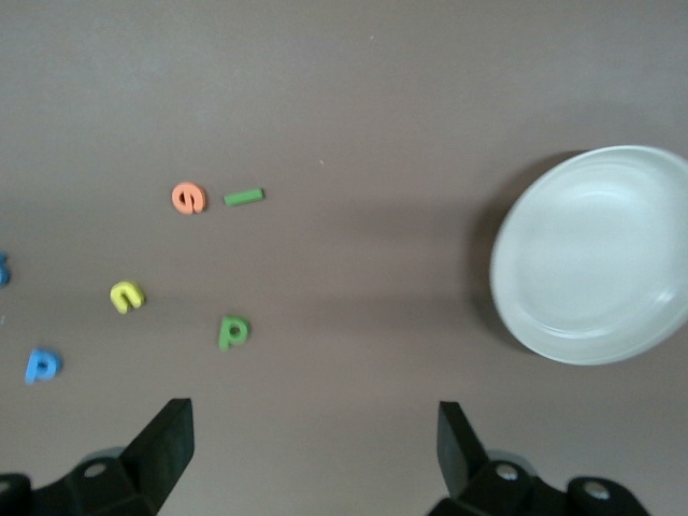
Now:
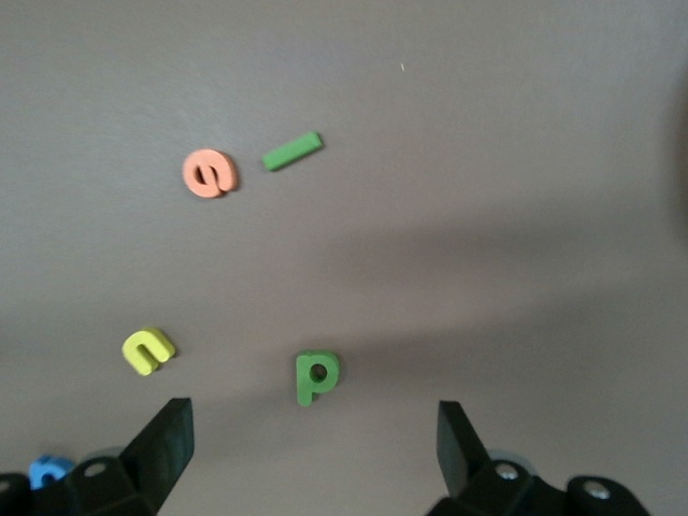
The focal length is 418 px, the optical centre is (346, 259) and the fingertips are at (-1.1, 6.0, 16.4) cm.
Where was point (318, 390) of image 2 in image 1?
[233, 342]
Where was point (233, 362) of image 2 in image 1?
[181, 315]
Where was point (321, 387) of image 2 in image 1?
[236, 341]
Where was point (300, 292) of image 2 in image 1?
[232, 280]
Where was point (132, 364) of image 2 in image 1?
[115, 305]
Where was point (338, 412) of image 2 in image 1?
[243, 357]
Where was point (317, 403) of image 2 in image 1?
[232, 350]
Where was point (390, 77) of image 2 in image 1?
[313, 166]
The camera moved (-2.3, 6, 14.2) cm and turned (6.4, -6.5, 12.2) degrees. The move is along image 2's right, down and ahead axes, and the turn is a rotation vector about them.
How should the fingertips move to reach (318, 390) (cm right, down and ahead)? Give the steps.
In image 1: (233, 342)
Lens distortion: small
Corrected for the turn = (233, 342) rotated by (-6.4, 6.5, -12.2) degrees = (305, 407)
Parallax in y = 407 - 390 = 17 px
Pixels from centre = 407 - 259 = 148 px
Depth = (focal length * move down - pixels from centre * move ahead) / parallax = (418 * 6 - 148 * 14.2) / 17 = (2508 - 2101.6) / 17 = 406.4 / 17 = 23.9 cm
Right of the camera = (x - centre x) * depth / focal length = (318 - 346) * 23.9 / 418 = -1.6 cm
Down from the camera = (y - centre y) * depth / focal length = (390 - 259) * 23.9 / 418 = 7.5 cm
From the fingertips = (right, down, depth) - fingertips = (-1.6, 7.5, 23.9) - (-1.1, 6.0, 16.4) = (-0.5, 1.5, 7.5) cm
Between the fingers? no
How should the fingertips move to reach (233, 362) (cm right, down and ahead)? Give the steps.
In image 1: (181, 315)
Lens distortion: small
Corrected for the turn = (181, 315) rotated by (-6.4, 6.5, -12.2) degrees = (250, 389)
Parallax in y = 389 - 362 = 27 px
Pixels from centre = 389 - 259 = 130 px
Depth = (focal length * move down - pixels from centre * move ahead) / parallax = (418 * 6 - 130 * 14.2) / 27 = (2508 - 1846) / 27 = 662 / 27 = 24.5 cm
Right of the camera = (x - centre x) * depth / focal length = (233 - 346) * 24.5 / 418 = -6.6 cm
Down from the camera = (y - centre y) * depth / focal length = (362 - 259) * 24.5 / 418 = 6.0 cm
From the fingertips = (right, down, depth) - fingertips = (-6.6, 6.0, 24.5) - (-1.1, 6.0, 16.4) = (-5.5, 0.0, 8.1) cm
Between the fingers? no
